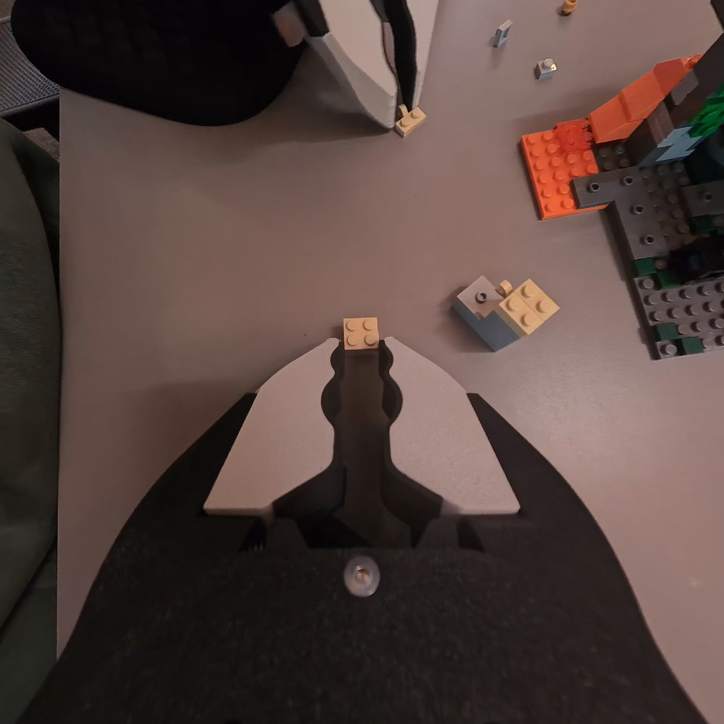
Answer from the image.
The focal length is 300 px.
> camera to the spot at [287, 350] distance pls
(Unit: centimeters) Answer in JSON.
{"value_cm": 15.8}
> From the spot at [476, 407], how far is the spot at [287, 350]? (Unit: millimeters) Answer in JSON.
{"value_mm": 102}
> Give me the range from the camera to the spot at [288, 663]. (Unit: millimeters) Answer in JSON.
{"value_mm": 41}
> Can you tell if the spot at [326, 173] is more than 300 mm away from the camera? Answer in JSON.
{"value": false}
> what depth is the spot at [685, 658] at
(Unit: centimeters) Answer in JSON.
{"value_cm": 12.4}
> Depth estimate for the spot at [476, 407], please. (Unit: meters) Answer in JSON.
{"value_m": 0.090}
